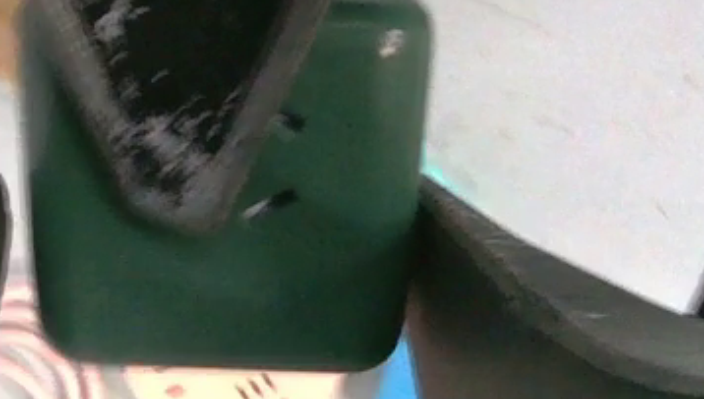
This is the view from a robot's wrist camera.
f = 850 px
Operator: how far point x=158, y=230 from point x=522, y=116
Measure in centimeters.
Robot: 28.1
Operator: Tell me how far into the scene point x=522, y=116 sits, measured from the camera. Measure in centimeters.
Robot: 37.6
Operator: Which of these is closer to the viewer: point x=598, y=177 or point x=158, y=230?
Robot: point x=158, y=230
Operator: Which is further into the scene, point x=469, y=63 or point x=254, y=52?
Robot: point x=469, y=63
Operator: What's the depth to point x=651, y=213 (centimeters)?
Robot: 37.5
